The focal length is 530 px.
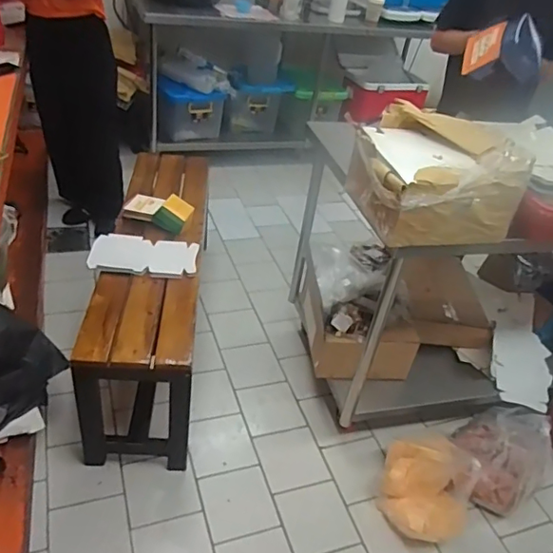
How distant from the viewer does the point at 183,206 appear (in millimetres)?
1786

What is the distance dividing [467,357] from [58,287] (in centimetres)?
155.5

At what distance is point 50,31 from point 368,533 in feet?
6.684

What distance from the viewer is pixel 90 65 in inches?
83.75

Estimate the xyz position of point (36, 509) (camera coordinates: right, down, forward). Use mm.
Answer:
(-635, 617, 1410)

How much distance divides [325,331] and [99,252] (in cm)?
73.5

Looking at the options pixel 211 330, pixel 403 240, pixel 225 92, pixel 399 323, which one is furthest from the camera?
pixel 225 92

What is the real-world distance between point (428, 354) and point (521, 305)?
1.449ft

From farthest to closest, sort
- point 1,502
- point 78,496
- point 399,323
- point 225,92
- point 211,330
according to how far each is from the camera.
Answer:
point 225,92
point 211,330
point 399,323
point 78,496
point 1,502

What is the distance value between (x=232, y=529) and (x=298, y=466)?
0.286 meters

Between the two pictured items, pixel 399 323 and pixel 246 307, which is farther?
pixel 246 307

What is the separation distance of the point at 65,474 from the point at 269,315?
0.950 m

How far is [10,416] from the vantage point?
149.2 centimetres

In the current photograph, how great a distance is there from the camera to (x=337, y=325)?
5.601 feet

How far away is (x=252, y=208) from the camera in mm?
2815

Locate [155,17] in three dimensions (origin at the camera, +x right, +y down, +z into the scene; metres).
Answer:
(-0.582, -1.243, 2.557)

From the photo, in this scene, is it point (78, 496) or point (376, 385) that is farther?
point (376, 385)

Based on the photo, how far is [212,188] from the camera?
288.0 centimetres

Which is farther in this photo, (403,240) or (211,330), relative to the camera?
(211,330)

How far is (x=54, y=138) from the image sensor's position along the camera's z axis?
2.291m

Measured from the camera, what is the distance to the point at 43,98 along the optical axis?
2.177 meters

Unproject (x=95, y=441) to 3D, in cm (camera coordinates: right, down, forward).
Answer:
(-51.0, 46.5, 150.1)

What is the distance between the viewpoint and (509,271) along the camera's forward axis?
2.067 metres
